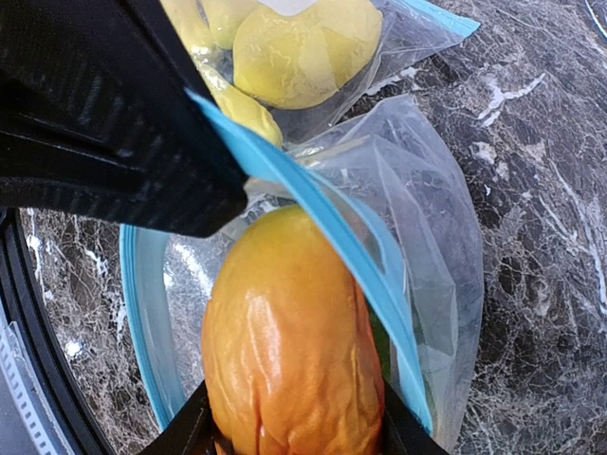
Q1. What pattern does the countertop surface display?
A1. Dark marbling with pale veins

Q2. Distance of the point at (289,342) from camera < 73 millimetres?
A2. yes

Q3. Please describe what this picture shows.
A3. A glossy orange object is held by a dark gripper at the opening of a clear plastic bag with a blue edge, while another clear bag containing yellow items lies behind it on a dark, marbled surface.

Q4. How far back from the lens is pixel (60,400), in mm?
A4. 203 millimetres

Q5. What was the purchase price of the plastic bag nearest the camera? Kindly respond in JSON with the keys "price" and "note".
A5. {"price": null, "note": "The purchase price cannot be determined from the photo."}

